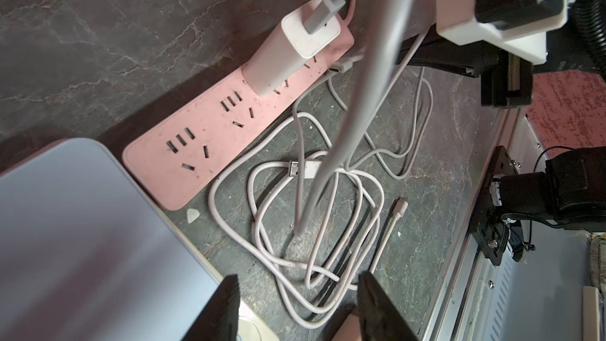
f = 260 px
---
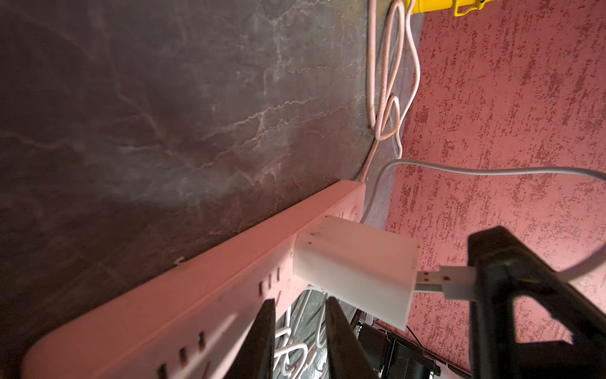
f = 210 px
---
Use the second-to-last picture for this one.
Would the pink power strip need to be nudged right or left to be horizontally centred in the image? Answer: right
